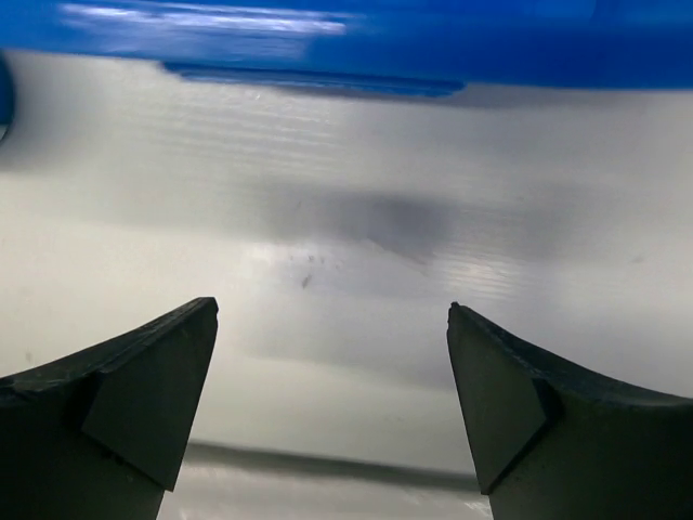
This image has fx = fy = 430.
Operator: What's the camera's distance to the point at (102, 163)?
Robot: 0.183 metres.
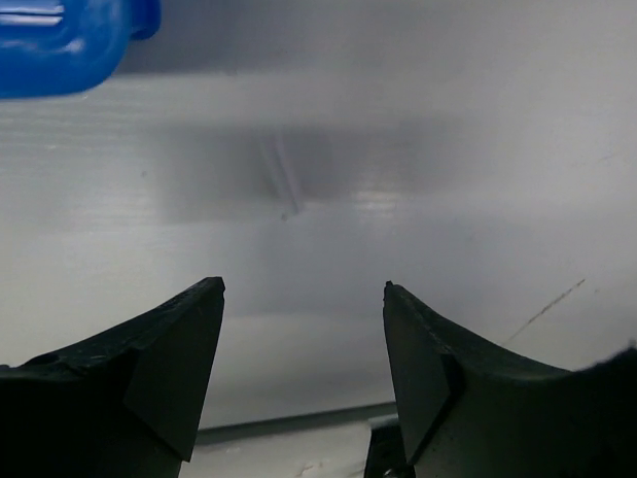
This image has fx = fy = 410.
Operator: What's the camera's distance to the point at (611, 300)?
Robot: 0.263 metres.
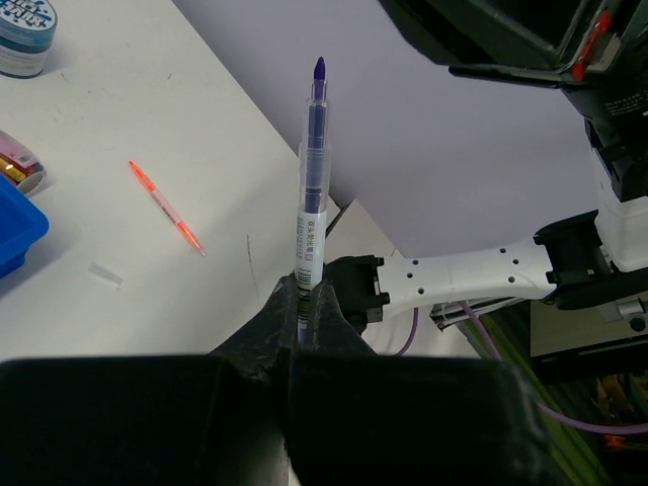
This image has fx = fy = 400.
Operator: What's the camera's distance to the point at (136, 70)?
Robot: 0.543 metres.
